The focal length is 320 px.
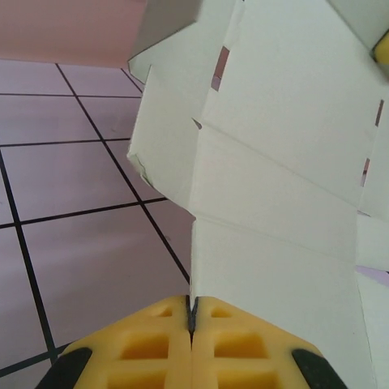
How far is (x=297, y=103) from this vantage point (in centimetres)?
18.0

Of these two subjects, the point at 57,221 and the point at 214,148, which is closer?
the point at 214,148

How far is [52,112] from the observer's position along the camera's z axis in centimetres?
35.4

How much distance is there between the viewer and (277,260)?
0.164m

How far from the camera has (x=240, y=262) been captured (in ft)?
0.472

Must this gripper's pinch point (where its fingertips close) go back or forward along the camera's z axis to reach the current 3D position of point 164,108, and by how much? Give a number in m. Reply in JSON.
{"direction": "forward", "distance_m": 0.022}

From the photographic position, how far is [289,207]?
17.7cm

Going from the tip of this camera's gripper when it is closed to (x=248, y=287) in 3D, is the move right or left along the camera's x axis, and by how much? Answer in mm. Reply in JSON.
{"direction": "right", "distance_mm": 25}

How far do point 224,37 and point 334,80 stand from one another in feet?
0.288

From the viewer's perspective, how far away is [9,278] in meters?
0.196

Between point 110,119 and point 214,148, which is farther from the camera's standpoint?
point 110,119

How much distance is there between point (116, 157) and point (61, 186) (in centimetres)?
7.1

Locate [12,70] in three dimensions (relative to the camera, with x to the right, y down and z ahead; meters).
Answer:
(-0.230, -0.157, 0.398)

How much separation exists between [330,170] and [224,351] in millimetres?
160

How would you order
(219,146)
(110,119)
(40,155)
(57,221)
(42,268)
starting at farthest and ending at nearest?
(110,119) → (40,155) → (57,221) → (42,268) → (219,146)

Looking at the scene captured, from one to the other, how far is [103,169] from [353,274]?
0.227 meters

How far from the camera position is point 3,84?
0.368 meters

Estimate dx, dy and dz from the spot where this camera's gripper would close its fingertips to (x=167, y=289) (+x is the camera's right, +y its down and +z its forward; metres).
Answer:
(-0.018, 0.032, 0.132)

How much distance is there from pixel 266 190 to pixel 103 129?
249 millimetres

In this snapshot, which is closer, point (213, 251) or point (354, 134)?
point (213, 251)

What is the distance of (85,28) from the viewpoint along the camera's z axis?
1.564 ft

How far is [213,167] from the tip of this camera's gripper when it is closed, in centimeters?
6.9

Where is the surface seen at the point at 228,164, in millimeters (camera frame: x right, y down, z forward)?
(16, -14, 150)

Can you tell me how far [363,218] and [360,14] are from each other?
0.131 m

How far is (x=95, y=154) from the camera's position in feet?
1.045

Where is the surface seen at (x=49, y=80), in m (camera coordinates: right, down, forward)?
(-0.187, -0.146, 0.406)

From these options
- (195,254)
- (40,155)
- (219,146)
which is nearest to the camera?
(195,254)
